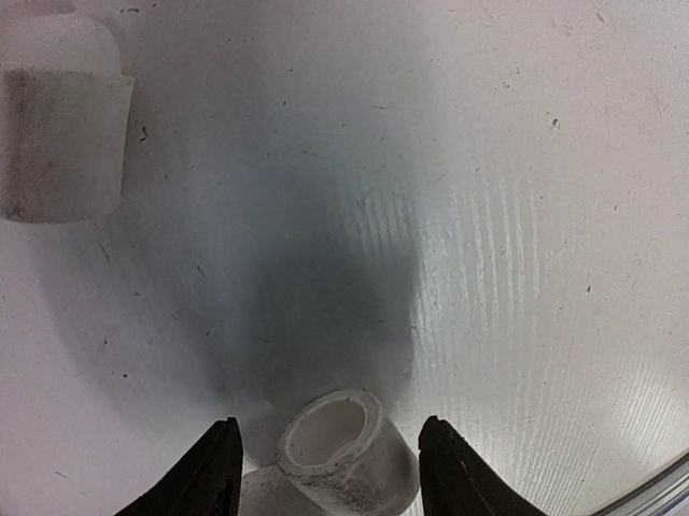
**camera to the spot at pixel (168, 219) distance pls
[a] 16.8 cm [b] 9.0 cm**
[b]

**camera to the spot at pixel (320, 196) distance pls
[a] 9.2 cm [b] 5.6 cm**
[a]

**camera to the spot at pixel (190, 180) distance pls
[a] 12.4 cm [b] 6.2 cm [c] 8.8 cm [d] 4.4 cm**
[c]

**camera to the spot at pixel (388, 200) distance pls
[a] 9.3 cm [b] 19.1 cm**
[a]

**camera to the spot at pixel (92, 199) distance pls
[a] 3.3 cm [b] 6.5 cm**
[b]

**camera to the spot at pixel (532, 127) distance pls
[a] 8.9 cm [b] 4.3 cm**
[a]

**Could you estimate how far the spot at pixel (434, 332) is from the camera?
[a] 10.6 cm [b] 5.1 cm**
[a]

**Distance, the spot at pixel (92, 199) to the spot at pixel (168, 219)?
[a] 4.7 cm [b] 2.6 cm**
[b]

